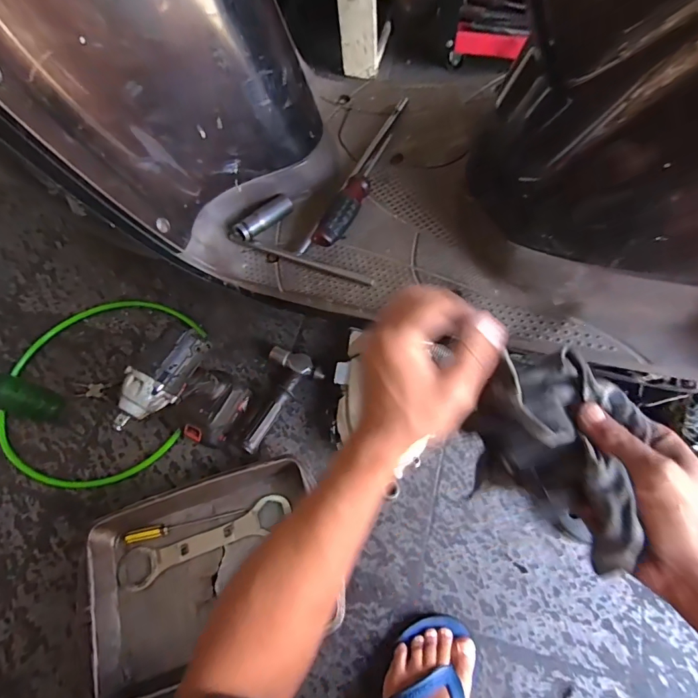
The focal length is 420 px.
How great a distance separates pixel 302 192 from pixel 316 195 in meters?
0.018

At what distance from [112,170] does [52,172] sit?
0.049m

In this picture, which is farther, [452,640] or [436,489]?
[436,489]

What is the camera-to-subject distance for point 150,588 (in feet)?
2.039

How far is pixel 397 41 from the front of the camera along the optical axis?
3.579 ft

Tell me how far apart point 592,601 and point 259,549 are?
0.514 m

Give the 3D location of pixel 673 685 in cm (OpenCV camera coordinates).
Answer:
(41.2, 42.6, 53.1)

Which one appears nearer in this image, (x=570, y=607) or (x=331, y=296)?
(x=331, y=296)

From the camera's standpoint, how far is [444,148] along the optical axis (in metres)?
0.533

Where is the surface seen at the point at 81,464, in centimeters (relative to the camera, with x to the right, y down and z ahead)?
(-44.6, 19.3, 70.0)

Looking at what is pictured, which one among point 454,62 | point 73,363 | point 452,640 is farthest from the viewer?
point 454,62

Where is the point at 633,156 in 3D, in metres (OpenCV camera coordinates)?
(0.240, -0.162, 0.353)

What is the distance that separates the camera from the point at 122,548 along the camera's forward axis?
0.639m

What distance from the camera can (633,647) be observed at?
1.809 ft

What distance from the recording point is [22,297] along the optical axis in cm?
84.2

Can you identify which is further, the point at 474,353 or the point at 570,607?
the point at 570,607

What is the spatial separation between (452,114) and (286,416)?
0.517 m

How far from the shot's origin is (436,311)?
0.977 feet

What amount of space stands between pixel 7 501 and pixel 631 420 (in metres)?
0.871

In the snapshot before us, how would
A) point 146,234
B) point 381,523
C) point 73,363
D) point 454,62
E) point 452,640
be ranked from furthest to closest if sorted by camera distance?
point 454,62 → point 73,363 → point 381,523 → point 452,640 → point 146,234

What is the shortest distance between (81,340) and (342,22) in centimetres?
87.5

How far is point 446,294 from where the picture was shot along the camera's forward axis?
0.314 metres

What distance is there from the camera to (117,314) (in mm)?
802
